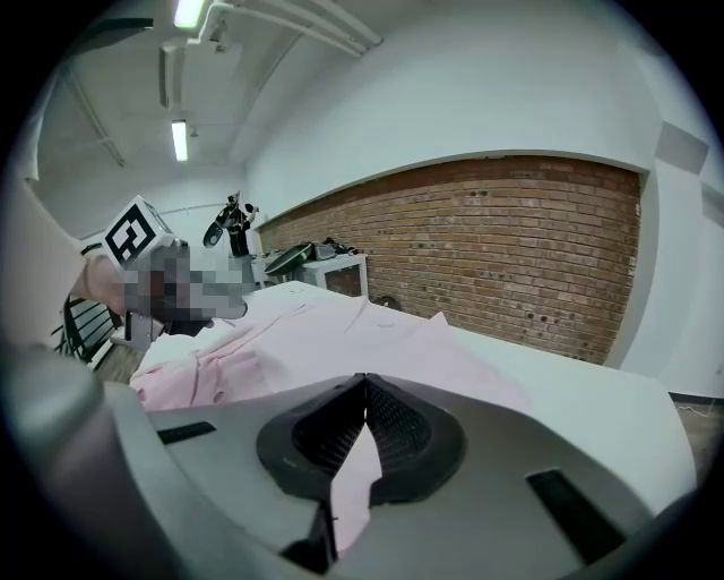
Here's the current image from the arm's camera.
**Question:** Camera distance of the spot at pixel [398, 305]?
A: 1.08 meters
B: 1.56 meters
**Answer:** B

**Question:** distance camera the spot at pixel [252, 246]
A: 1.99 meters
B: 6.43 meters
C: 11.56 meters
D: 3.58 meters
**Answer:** D

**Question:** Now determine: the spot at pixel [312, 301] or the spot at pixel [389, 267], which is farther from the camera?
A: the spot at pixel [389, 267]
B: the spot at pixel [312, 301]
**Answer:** A

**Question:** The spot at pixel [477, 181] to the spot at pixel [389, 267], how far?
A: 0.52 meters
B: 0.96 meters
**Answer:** B

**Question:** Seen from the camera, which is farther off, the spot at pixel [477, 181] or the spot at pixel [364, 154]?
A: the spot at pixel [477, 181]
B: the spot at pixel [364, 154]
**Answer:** B

